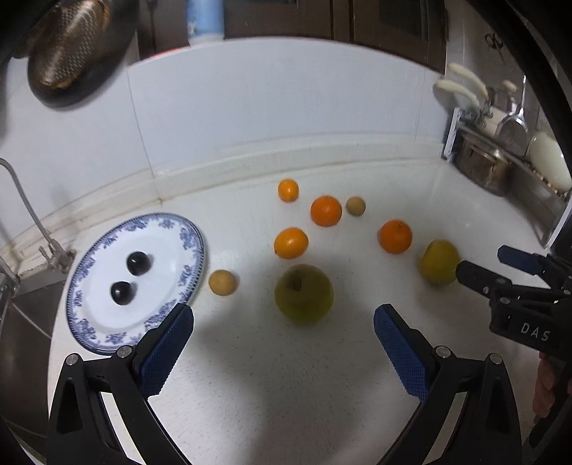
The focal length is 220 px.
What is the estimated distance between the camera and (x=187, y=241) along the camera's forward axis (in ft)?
0.83

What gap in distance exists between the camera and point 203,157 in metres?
0.34

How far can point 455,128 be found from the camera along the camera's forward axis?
39.2 centimetres

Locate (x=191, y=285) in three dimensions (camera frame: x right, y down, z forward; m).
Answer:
(-0.092, 0.043, 0.203)

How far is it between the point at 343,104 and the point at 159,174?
0.36m

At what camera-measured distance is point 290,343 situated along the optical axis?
0.573 feet

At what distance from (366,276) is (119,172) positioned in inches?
16.27

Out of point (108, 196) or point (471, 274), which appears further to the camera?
point (108, 196)

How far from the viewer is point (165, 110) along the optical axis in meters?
0.26

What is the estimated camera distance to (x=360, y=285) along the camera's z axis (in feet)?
0.70

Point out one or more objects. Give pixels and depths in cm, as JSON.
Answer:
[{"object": "blue-and-white plate", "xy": [186, 250], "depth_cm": 24.3}]

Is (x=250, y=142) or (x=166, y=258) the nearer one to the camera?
(x=166, y=258)

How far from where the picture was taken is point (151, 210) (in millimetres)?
326

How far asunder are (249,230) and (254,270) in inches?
2.53

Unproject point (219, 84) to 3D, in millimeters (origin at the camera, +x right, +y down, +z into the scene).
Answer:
(-97, -241, 260)

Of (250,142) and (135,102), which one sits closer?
(135,102)

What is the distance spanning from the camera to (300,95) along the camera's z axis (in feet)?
1.02

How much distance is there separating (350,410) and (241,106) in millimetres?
404
